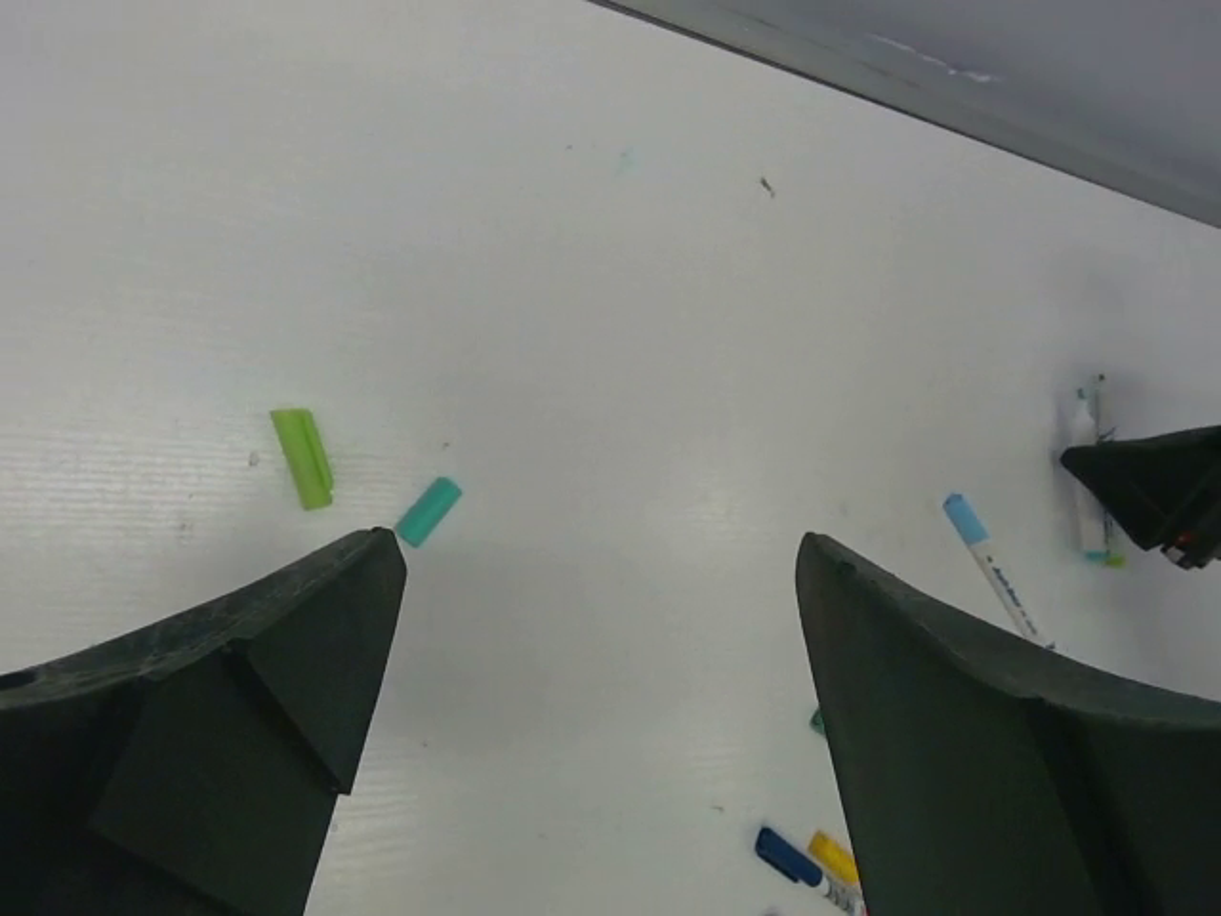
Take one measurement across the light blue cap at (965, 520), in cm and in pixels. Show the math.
Actual size ≈ 3.3 cm
Endpoints: (950, 497), (979, 542)
Size in the image = √((979 - 950)² + (542 - 497)²) = 54 px
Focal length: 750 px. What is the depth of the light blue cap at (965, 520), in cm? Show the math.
Distance = focal length · actual size / size in the image = 750 · 3.3 / 54 = 45.8 cm
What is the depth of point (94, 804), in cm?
6.5
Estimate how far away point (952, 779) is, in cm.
7.8
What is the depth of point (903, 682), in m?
0.092
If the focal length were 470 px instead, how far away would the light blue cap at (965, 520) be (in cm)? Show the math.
Distance = focal length · actual size / size in the image = 470 · 3.3 / 54 = 28.7 cm
